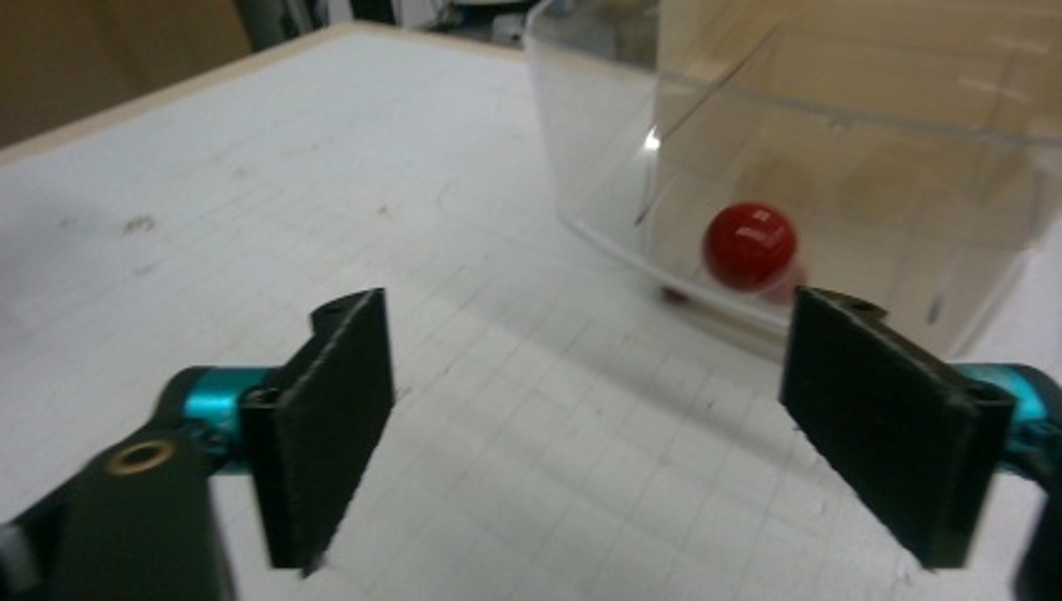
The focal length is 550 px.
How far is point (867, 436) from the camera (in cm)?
7.9
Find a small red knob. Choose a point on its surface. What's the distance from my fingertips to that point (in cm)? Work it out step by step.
Where the fingertips would meet: pixel (573, 331), depth ≈ 11.2 cm
Small red knob: pixel (750, 246), depth ≈ 18.5 cm
Forward = object depth - fingertip depth = 18.5 - 11.2 = 7.3 cm
Right of the fingertips ≈ 6.6 cm
Down from the fingertips ≈ -2.5 cm
Distance = sqrt(forward^2 + right^2 + down^2) = sqrt(7.3^2 + 6.6^2 + (-2.5)^2) = 10.2 cm
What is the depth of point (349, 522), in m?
0.189
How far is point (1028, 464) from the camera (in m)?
0.066
